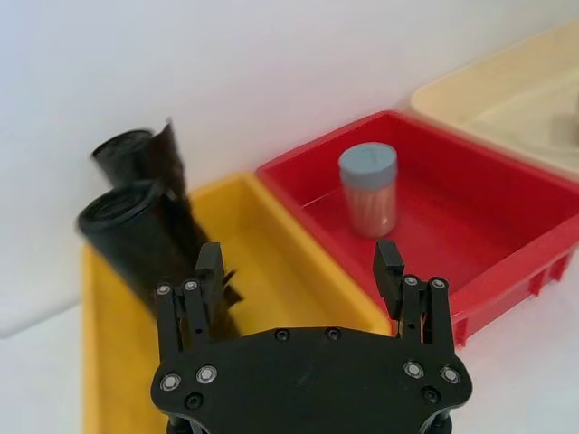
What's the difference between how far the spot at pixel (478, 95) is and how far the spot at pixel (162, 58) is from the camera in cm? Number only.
16.6

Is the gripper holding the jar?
No, the jar is standing in the red bin, away from the gripper.

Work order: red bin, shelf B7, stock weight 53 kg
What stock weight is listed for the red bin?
The listed stock weight is 53 kg.

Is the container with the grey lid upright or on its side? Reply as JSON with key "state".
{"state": "upright"}

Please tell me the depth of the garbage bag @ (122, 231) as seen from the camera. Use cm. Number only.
18.4

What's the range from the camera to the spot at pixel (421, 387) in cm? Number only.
9.8

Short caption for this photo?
Gripper above colorful bins

